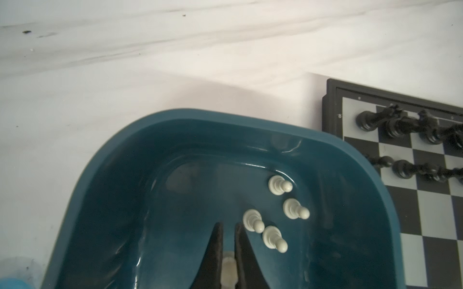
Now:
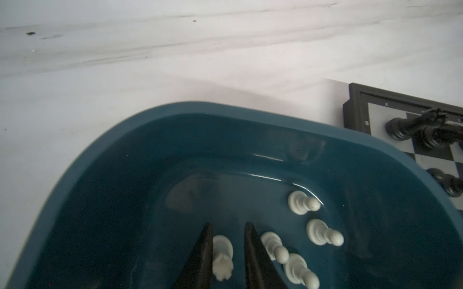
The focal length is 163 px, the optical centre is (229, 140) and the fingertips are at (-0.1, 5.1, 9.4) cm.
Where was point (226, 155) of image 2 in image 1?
[216, 146]
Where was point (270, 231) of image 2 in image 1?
[252, 209]
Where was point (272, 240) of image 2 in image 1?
[253, 215]
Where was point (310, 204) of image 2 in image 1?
[284, 186]
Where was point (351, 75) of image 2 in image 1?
[333, 68]
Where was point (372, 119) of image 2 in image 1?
[345, 112]
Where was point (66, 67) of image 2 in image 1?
[65, 65]
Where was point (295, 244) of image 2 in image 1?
[272, 218]
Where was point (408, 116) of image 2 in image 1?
[377, 108]
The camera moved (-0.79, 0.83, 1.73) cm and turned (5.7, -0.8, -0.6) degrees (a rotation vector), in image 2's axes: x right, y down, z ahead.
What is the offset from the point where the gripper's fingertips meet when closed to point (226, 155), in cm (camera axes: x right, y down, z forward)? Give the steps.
Same point in image 1: (216, 146)
Lens distortion: small
With the camera's turn undone = (216, 146) rotated by (-5.7, 0.8, 0.6) degrees = (218, 162)
Shift in x = 218 - 226 = -8 px, too small to triangulate
Depth by eye ≈ 11.0 cm
Right of the camera = (x - centre x) * depth / focal length = (226 - 229) * 11.0 / 163 = -0.2 cm
Down from the camera = (y - centre y) * depth / focal length = (155 - 140) * 11.0 / 163 = 1.0 cm
From the fingertips = (right, down, depth) - fingertips = (-0.2, 1.0, 11.0) - (-0.1, 5.1, 9.4) = (-0.1, -4.1, 1.6) cm
If I closed now, would that point be between the fingertips? no
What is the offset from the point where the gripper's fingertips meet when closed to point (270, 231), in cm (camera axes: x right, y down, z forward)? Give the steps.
Same point in image 1: (252, 209)
Lens distortion: small
With the camera's turn undone = (252, 209) rotated by (-5.7, 0.8, 0.6) degrees = (255, 229)
Shift in x = 255 - 270 = -15 px
Pixels from centre = 255 - 229 = 26 px
Depth = (focal length * move right - pixels from centre * move ahead) / shift = (163 * (-0.79) - 26 * 1.73) / (-15) = (-128.77 - 44.98) / (-15) = -173.75 / (-15) = 11.6 cm
Right of the camera ≈ 3.0 cm
Down from the camera ≈ 6.1 cm
From the fingertips = (right, down, depth) - fingertips = (3.0, 6.1, 11.6) - (-0.1, 5.1, 9.4) = (3.1, 1.0, 2.2) cm
If I closed now, would that point be between the fingertips? no
